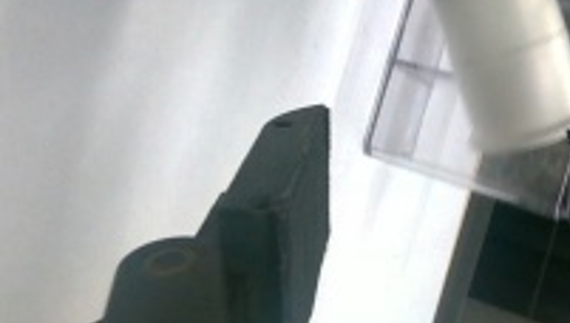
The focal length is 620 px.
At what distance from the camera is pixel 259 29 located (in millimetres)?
186

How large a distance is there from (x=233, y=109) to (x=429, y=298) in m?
0.280

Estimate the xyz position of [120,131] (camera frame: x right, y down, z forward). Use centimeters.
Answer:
(-3.8, -0.7, 15.5)

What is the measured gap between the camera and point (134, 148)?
160 millimetres

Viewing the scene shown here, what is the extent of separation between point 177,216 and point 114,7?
0.207ft

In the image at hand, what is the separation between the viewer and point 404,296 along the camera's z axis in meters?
0.369

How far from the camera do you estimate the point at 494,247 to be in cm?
183.4

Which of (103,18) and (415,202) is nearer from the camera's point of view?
(103,18)

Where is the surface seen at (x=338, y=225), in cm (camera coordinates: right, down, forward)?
(2.4, 2.7, 26.7)

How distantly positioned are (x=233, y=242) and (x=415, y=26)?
212mm

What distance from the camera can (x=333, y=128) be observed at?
240 millimetres

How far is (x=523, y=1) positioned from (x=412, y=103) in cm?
16.4

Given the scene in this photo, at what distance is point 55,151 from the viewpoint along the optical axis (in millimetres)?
142

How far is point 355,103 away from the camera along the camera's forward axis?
0.816ft

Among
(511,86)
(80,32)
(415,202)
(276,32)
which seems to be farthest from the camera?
(415,202)

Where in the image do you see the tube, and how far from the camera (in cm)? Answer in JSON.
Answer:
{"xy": [506, 46], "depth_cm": 9.3}

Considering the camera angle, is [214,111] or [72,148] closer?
[72,148]

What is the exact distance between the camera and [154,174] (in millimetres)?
169
